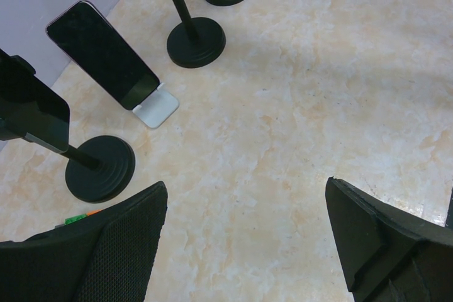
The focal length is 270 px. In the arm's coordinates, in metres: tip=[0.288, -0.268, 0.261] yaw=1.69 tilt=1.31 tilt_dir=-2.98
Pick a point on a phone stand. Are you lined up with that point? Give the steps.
Phone stand: pixel (195, 39)
Going straight down, the gripper lands at: (279, 240)
Offset right in the picture ≈ -0.137 m
Offset up in the picture ≈ 0.354 m
Picture right, in the arm's axes = (cos(yaw), sin(yaw)) = (cos(1.69), sin(1.69)) = (-0.119, 0.993)
Picture up, in the arm's axes = (-sin(yaw), cos(yaw)) = (-0.993, -0.119)
Move = offset right × picture right + offset up × picture up = -0.137 × (-0.119, 0.993) + 0.354 × (-0.993, -0.119) = (-0.335, -0.178) m
New position = tip + move = (0.288, -0.268) + (-0.335, -0.178) = (-0.047, -0.446) m
Length of the move = √((-0.335)² + (-0.178)²) = 0.379 m
Lined up (within 0.02 m)? 0.379 ≥ 0.02, so no
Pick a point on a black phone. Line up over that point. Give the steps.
Black phone: pixel (81, 31)
Going straight down, the gripper lands at: (279, 240)
Offset right in the picture ≈ -0.241 m
Offset up in the picture ≈ 0.249 m
Picture right, in the arm's axes = (cos(yaw), sin(yaw)) = (cos(1.69), sin(1.69)) = (-0.119, 0.993)
Picture up, in the arm's axes = (-sin(yaw), cos(yaw)) = (-0.993, -0.119)
Move = offset right × picture right + offset up × picture up = -0.241 × (-0.119, 0.993) + 0.249 × (-0.993, -0.119) = (-0.219, -0.269) m
New position = tip + move = (0.288, -0.268) + (-0.219, -0.269) = (0.069, -0.537) m
Length of the move = √((-0.219)² + (-0.269)²) = 0.347 m
Lined up already (within 0.02 m)? 0.347 ≥ 0.02, so no
